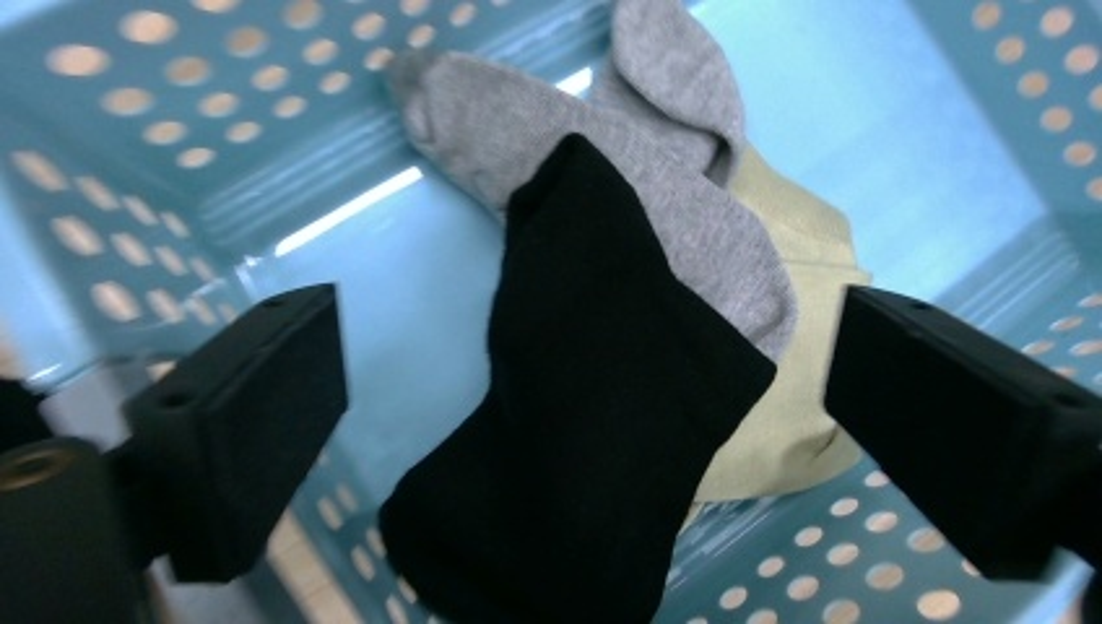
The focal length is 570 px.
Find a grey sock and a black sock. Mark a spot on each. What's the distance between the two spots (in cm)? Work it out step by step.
Grey sock: pixel (664, 84), depth: about 18.1 cm
Black sock: pixel (534, 516), depth: about 15.2 cm
Gap across the image: about 13.5 cm
Depth gap = 18.1 - 15.2 = 2.9 cm
Straight-line distance = sqrt(gap across the image^2 + depth gap^2) = sqrt(13.5^2 + 2.9^2) = 13.8 cm
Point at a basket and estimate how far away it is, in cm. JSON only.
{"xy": [217, 183], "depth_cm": 17.1}
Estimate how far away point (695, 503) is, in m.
0.176
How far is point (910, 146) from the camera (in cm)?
21.7
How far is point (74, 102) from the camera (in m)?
0.121
